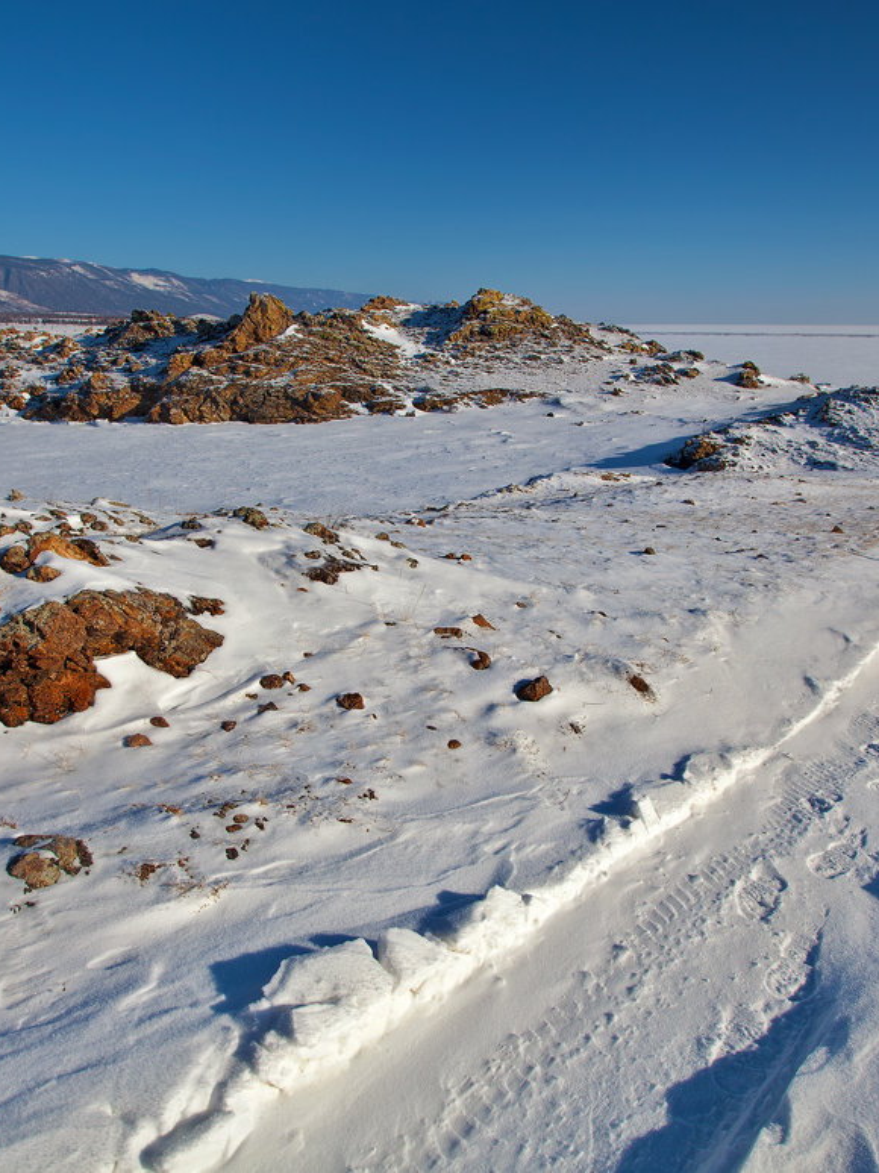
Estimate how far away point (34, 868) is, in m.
2.863
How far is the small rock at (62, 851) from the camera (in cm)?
298.6
